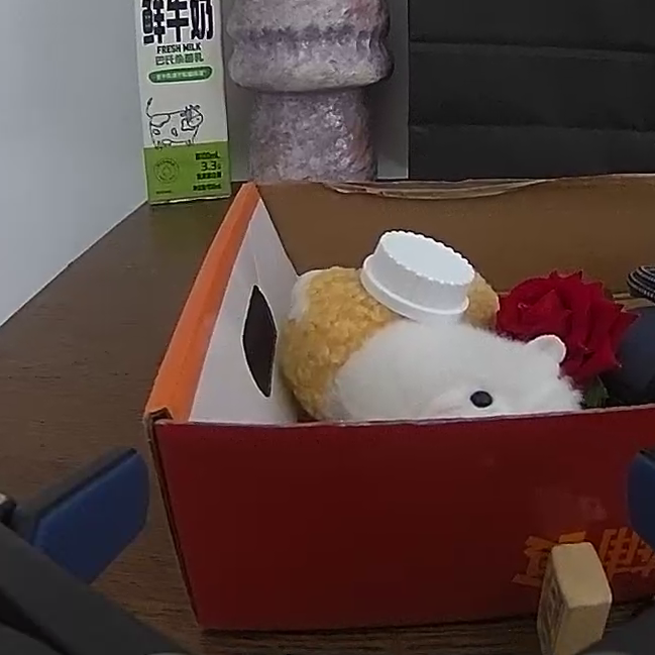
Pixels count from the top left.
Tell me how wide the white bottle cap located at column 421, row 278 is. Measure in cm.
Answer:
3.8cm.
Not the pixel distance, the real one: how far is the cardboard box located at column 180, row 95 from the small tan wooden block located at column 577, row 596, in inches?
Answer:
20.7in.
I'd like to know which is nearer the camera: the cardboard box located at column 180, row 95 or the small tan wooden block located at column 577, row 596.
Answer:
The small tan wooden block.
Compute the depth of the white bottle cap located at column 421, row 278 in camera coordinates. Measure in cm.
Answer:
25.8cm.
